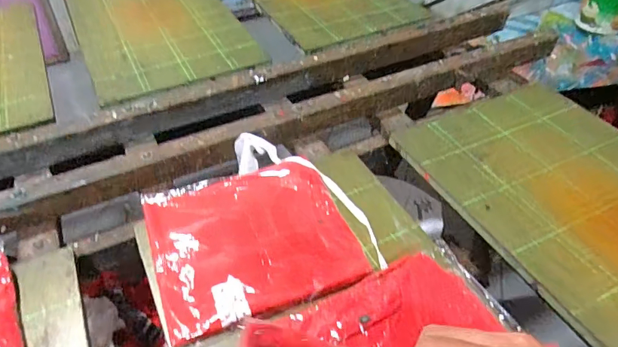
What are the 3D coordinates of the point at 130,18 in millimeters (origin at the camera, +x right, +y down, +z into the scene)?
(-479, -417, 1125)

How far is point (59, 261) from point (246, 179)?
30.0cm

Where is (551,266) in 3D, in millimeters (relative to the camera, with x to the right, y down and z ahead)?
(341, 131, 655)

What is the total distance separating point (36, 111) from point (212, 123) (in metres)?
0.356

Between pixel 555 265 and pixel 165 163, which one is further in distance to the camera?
pixel 165 163

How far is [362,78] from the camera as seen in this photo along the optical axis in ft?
3.364

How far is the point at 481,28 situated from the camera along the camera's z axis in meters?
1.107

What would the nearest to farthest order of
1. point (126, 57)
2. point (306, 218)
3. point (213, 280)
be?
point (213, 280)
point (306, 218)
point (126, 57)

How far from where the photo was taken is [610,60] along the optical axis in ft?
4.845

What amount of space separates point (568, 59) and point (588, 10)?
18.9cm

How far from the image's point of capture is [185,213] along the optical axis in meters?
0.660

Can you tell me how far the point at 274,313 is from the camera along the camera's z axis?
0.566 metres

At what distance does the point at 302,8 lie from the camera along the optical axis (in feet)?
3.823

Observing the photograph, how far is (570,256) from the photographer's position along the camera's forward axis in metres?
0.665

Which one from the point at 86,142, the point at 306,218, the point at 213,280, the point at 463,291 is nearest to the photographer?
the point at 463,291

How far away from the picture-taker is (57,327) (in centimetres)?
54.7

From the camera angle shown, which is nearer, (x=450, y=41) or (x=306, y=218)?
(x=306, y=218)

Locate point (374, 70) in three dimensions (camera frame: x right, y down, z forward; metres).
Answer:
(0.153, -0.243, 1.032)

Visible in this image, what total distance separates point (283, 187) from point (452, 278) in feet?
0.952

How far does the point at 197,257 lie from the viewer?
615 millimetres

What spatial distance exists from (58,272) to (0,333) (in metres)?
0.105

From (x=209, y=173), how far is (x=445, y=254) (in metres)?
0.443

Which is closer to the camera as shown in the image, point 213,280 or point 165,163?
point 213,280
